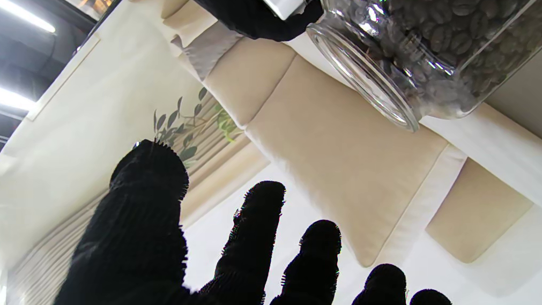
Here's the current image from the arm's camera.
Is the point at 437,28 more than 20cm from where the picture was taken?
No.

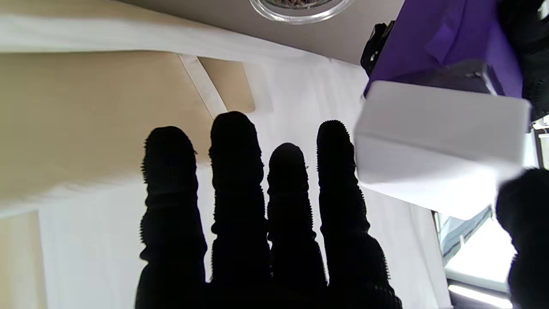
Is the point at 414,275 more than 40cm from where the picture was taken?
Yes.

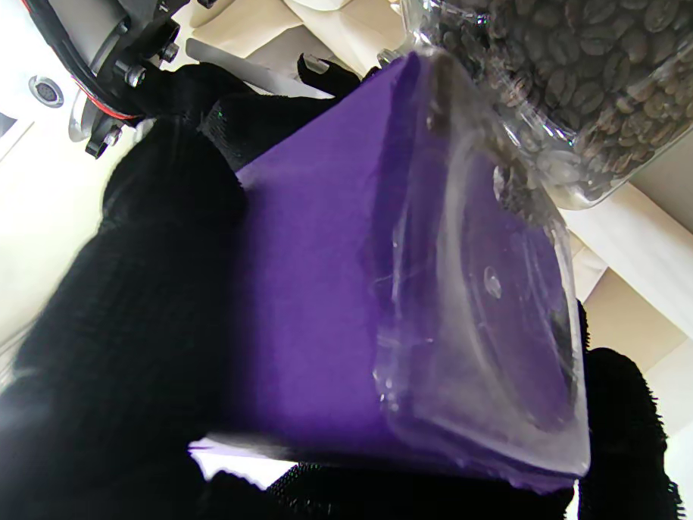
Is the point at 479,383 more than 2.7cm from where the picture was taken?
Yes.

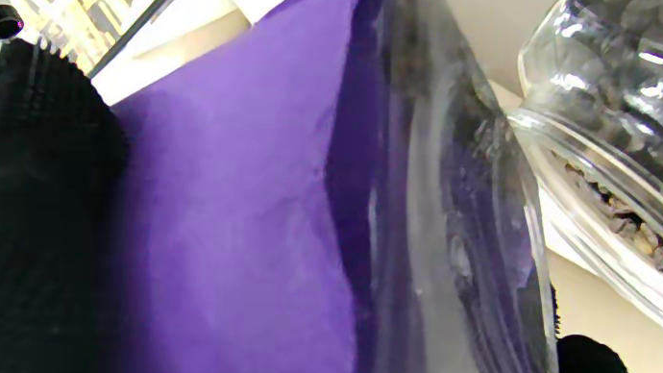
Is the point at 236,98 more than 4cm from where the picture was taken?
Yes.

